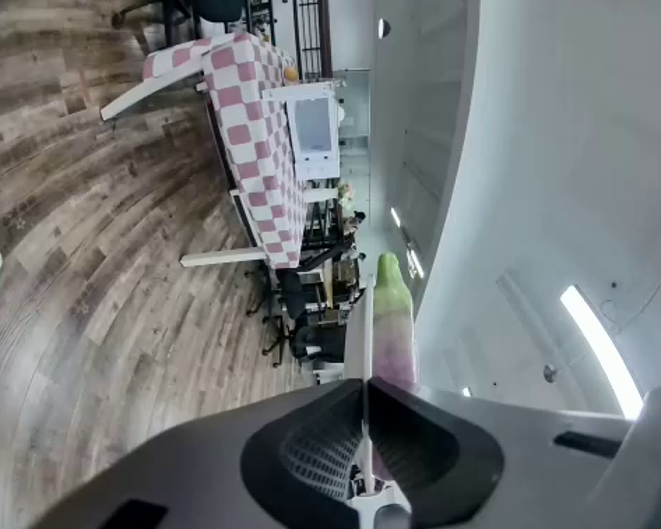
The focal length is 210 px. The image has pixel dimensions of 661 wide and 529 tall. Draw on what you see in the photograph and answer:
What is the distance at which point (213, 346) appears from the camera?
55.21 inches

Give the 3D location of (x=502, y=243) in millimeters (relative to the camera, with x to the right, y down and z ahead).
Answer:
(2234, -299, 2227)

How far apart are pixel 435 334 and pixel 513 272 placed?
1.96m

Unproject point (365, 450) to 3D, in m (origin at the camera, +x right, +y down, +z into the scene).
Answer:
(0.017, 0.106, 0.095)

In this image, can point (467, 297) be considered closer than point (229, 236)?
No

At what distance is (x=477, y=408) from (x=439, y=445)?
0.02m

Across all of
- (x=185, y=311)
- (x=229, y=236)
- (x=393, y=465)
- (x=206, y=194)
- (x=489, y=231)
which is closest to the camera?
(x=393, y=465)

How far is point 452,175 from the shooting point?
1829mm

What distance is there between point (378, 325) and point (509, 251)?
3251mm

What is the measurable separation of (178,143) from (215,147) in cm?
48.5

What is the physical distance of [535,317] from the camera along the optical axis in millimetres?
1843

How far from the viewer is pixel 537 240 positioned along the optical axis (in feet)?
6.47

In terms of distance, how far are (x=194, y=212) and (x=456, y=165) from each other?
2251mm

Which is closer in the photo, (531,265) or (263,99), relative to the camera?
(263,99)

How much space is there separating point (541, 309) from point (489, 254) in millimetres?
1028

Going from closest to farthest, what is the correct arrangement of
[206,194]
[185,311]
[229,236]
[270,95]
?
[270,95] → [185,311] → [206,194] → [229,236]

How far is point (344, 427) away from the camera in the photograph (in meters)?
0.09

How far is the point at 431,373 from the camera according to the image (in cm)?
414.2

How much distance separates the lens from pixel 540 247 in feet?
6.34

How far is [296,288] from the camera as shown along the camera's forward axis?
212.3 cm

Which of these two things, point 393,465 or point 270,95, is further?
point 270,95

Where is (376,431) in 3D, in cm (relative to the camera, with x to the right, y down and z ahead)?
(2.2, 8.9, 9.1)

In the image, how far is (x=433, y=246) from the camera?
2.44 metres
